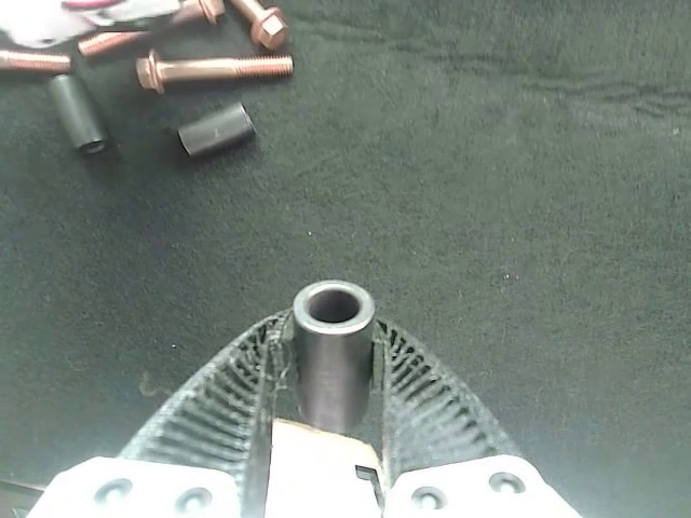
From this vantage point, how far off is the dark sleeve at (334,346)? Reply in plain English.
Depth: 0.120 m.

Camera-to-point (242,359) range? Reply in plain English.
It's 0.110 m away.

Report the depth value at point (627,284). Reply in plain English.
Its depth is about 0.271 m.

Work out which of point (156,471) and point (556,198) is closer to the camera. Reply in plain English.
It looks like point (156,471) is nearer.

